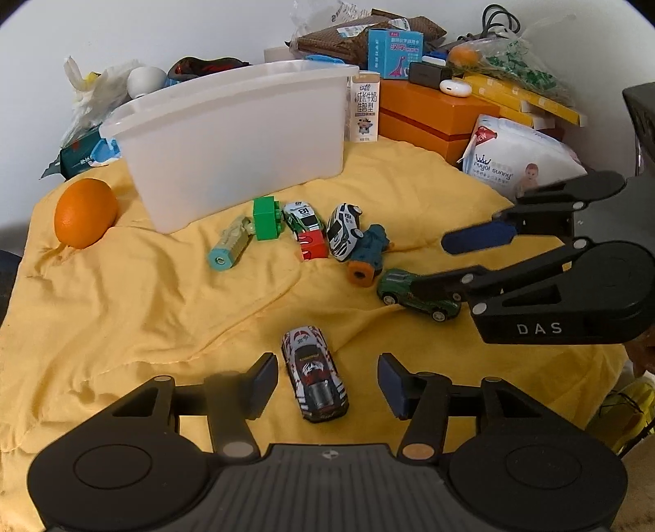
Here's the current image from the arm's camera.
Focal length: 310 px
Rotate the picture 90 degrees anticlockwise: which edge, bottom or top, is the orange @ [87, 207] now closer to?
Bottom
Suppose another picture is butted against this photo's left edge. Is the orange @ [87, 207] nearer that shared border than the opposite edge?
Yes
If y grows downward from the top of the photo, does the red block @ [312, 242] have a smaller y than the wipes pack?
No
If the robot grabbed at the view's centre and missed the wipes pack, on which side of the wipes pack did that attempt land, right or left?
Left
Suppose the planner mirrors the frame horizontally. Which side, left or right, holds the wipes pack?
Left
